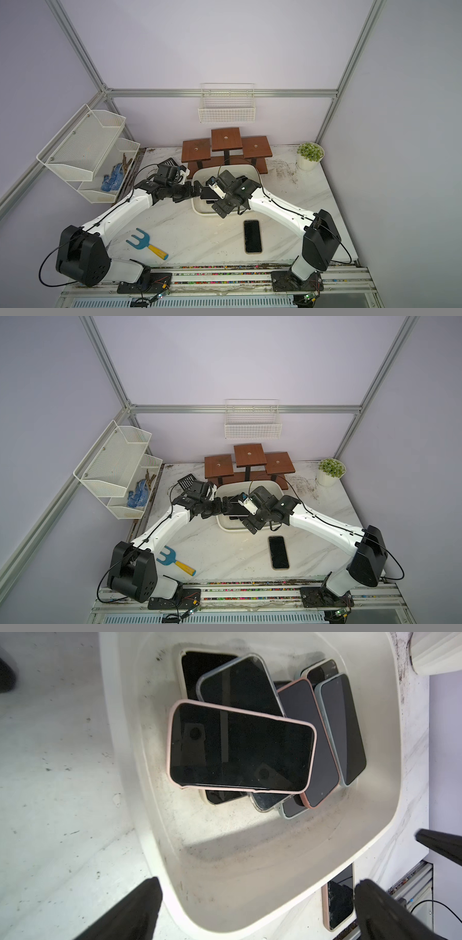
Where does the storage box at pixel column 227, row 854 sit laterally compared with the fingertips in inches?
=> 1.6 in left.
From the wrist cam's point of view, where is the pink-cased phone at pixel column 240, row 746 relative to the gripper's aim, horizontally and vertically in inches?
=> 0.8 in left / 0.8 in up.
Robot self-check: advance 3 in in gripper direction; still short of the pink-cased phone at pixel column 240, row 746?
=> Yes.
